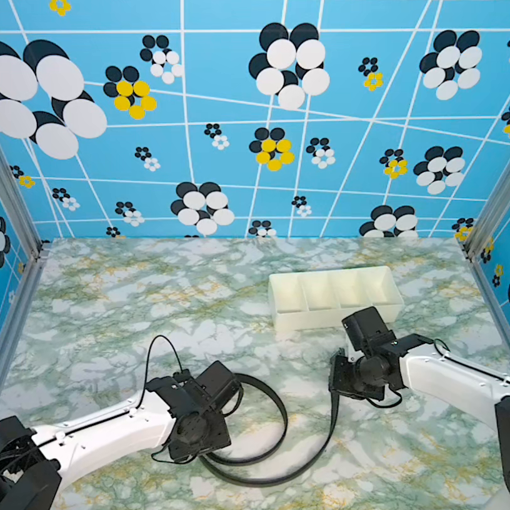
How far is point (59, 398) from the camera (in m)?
0.962
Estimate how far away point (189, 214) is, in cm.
119.6
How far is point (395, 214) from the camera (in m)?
1.198
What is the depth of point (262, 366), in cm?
100.6
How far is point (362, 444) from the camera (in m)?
0.892
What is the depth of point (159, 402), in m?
0.601
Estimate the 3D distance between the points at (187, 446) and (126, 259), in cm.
61.3
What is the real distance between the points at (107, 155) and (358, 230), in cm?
67.6
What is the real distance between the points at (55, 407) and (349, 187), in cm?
84.1
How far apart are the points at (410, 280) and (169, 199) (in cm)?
64.1
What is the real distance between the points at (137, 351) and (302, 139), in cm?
60.2
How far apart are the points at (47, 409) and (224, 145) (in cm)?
68.6
